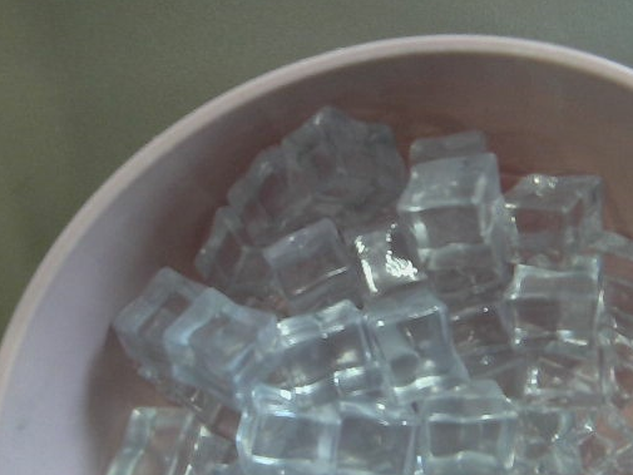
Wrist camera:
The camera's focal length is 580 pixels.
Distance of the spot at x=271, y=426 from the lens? About 15.8 centimeters.
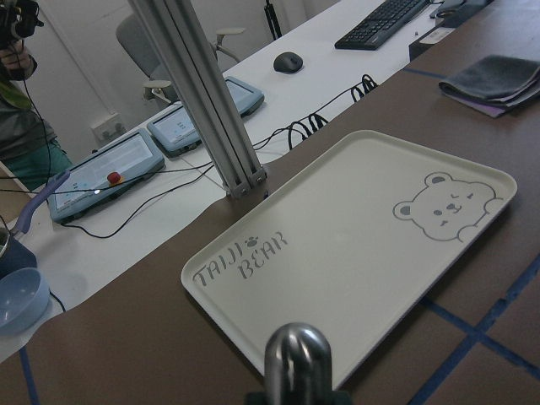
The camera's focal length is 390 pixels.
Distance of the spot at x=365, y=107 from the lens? About 70.6 centimeters.
